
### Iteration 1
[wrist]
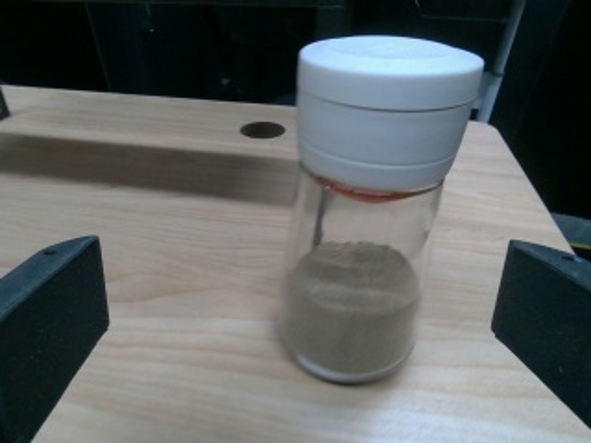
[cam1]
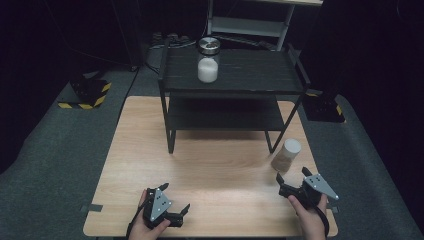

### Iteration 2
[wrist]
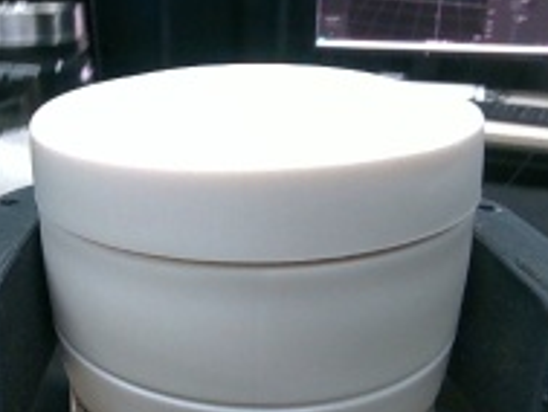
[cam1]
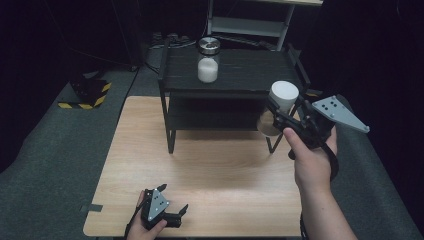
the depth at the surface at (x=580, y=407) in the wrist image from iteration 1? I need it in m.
0.078 m.
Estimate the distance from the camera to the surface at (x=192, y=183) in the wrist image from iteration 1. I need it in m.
0.325 m.
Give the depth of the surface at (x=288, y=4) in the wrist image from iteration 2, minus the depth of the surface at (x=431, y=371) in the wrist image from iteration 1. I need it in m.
2.026 m.
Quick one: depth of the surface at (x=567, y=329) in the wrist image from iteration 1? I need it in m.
0.080 m.
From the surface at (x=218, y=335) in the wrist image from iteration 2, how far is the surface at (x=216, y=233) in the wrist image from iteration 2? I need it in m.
0.012 m.
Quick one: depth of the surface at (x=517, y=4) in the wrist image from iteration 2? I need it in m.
1.842 m.
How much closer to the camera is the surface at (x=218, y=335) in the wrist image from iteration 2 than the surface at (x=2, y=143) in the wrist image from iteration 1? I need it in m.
0.303 m.
